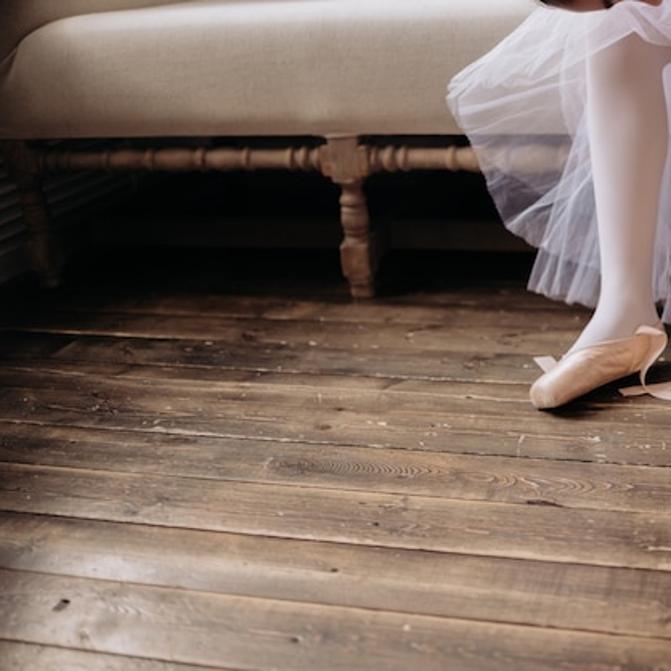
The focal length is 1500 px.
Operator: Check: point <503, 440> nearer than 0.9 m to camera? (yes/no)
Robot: No
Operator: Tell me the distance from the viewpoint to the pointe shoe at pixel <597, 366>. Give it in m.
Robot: 2.04 m
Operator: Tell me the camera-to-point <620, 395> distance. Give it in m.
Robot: 2.06 m
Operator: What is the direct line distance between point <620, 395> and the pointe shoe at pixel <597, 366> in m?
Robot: 0.06 m
